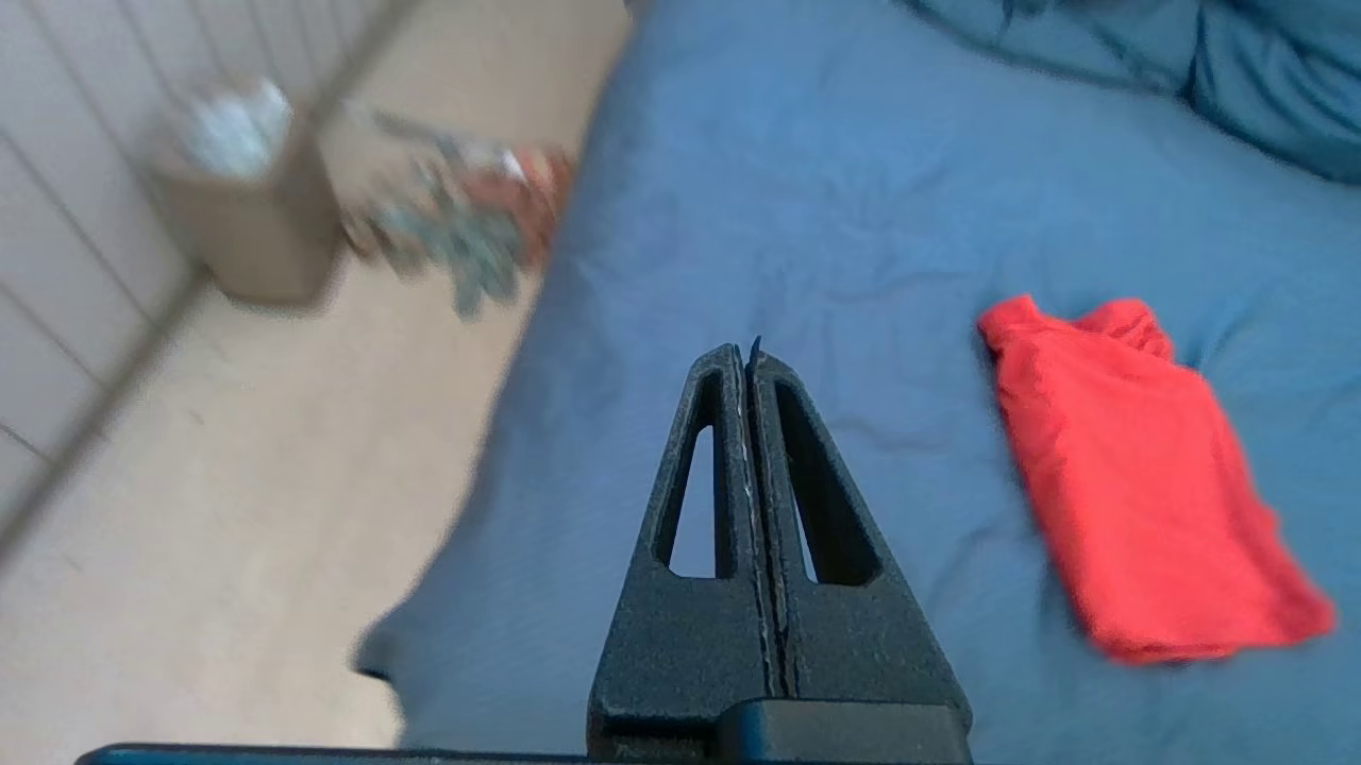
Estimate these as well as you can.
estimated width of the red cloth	11.9 in
